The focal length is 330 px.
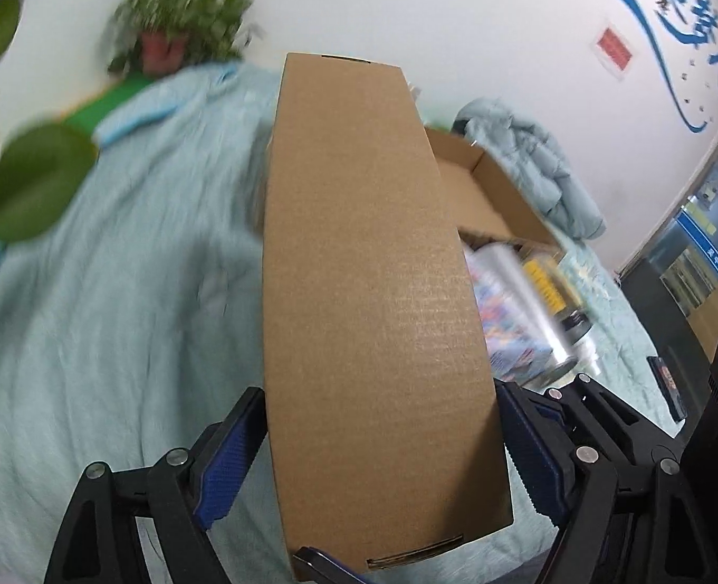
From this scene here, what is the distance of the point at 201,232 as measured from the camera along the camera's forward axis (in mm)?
324

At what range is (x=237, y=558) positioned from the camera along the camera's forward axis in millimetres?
138

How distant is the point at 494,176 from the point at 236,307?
2.044ft

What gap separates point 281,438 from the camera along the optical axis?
0.096 m

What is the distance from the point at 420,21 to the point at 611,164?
4.426 feet

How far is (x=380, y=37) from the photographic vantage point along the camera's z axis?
32.85 inches

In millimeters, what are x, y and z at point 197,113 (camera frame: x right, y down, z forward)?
(-298, -322, 472)

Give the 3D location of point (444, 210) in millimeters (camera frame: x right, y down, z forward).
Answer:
(41, -39, 148)

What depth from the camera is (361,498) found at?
0.304 feet

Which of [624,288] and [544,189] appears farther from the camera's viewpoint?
[624,288]

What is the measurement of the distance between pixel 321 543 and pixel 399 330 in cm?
8.3

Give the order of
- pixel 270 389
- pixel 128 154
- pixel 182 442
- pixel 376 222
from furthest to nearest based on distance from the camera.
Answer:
pixel 128 154
pixel 182 442
pixel 376 222
pixel 270 389

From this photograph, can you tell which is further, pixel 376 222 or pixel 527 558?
pixel 527 558

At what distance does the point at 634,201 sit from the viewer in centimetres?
155.8

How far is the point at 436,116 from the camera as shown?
1.089 m

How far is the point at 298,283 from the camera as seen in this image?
0.390ft

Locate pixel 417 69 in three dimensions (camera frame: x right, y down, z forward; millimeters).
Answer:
(191, -786, 937)

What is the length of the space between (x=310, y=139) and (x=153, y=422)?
18.8 centimetres

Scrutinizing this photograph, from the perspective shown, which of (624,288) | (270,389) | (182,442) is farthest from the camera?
(624,288)

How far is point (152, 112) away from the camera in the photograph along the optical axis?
0.411m

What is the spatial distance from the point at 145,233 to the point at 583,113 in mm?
1696

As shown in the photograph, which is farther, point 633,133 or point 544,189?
point 633,133

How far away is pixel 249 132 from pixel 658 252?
3.027 meters
